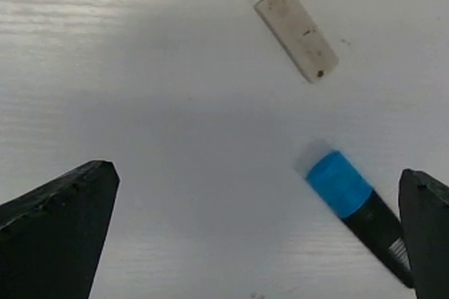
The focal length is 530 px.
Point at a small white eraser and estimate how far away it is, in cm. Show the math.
Position in the image: (282, 12)
Opposite edges: (282, 45), (313, 23)
Apparent span = √((313 − 282)² + (45 − 23)²) = 38 px
True span ≈ 2.1 cm
Depth = focal length × true span / apparent span = 530 × 2.1 / 38 = 29.3 cm
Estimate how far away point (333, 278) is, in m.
0.324
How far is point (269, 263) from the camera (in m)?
0.312
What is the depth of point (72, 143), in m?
0.272
